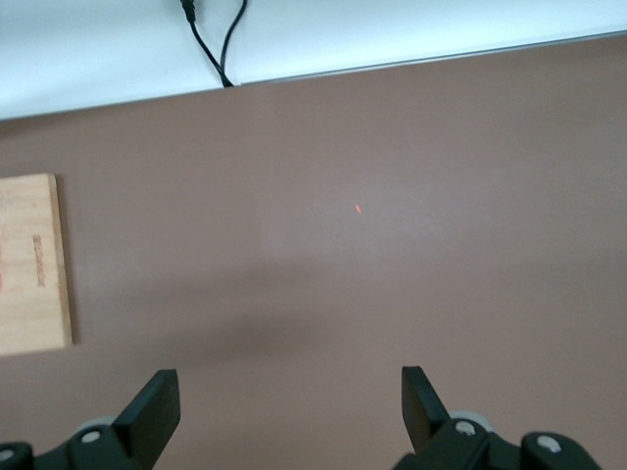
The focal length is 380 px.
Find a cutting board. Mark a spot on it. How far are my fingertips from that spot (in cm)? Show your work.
Where the fingertips would meet: at (290, 374), depth ≈ 16.4 cm
Cutting board: at (33, 286), depth ≈ 50.5 cm
Ahead = object depth - fingertip depth = 50.5 - 16.4 = 34.1 cm
Right of the fingertips ≈ -36.9 cm
Down from the fingertips ≈ 0.7 cm
Straight-line distance = sqrt(ahead^2 + right^2 + down^2) = sqrt(34.1^2 + (-36.9)^2 + 0.7^2) = 50.2 cm
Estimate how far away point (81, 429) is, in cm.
10.5
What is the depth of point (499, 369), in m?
0.511
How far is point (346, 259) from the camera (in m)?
0.518
